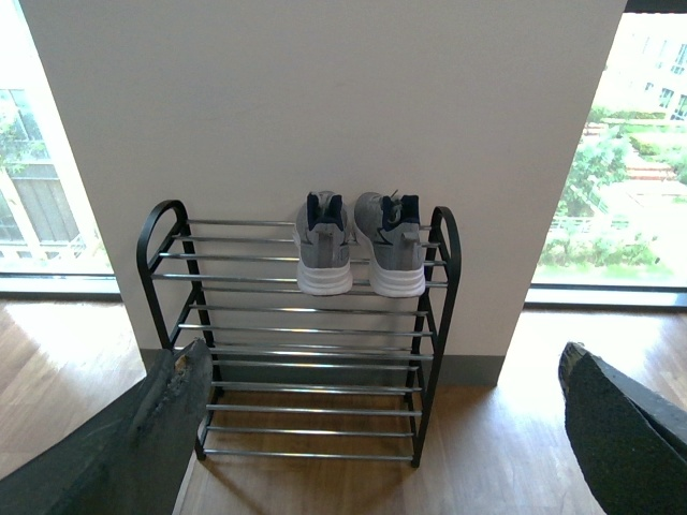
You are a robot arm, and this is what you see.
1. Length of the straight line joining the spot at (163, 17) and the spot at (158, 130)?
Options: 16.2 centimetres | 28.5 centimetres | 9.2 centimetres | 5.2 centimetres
16.2 centimetres
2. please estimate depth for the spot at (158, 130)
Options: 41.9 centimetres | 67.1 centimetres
67.1 centimetres
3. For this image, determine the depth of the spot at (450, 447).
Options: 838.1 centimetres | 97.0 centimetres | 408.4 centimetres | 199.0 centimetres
97.0 centimetres
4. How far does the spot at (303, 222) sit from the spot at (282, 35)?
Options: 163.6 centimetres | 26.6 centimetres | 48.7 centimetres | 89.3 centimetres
26.6 centimetres
